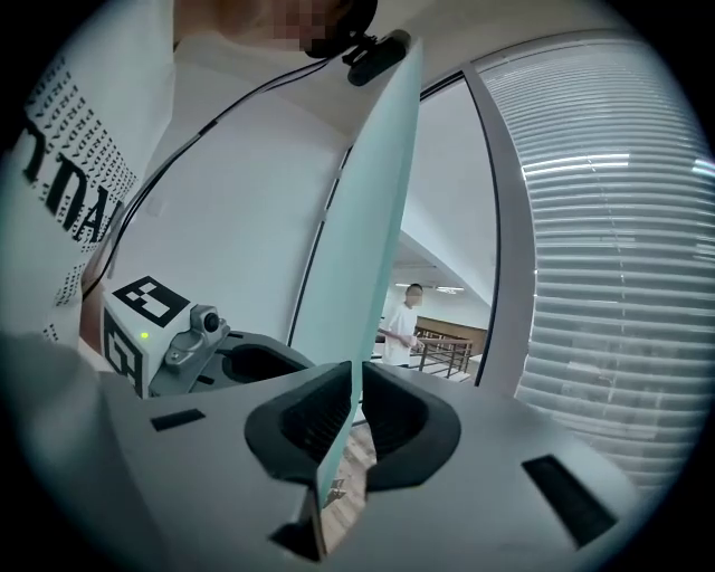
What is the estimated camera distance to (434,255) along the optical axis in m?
2.06

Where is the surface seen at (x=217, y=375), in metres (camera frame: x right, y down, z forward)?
(-0.112, 0.074, 0.101)

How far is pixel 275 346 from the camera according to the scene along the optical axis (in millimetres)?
158

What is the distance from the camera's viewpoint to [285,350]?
16.1cm

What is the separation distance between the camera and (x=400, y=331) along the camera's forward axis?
5.154ft

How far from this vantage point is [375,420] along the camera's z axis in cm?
8.0

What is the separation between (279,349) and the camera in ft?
0.52

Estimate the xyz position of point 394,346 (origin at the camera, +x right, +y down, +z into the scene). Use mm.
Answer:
(352, 612, 1553)

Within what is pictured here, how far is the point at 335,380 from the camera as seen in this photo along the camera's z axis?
0.09 metres

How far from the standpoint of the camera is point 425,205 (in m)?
1.89

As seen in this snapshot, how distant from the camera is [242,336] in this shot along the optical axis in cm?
15.4
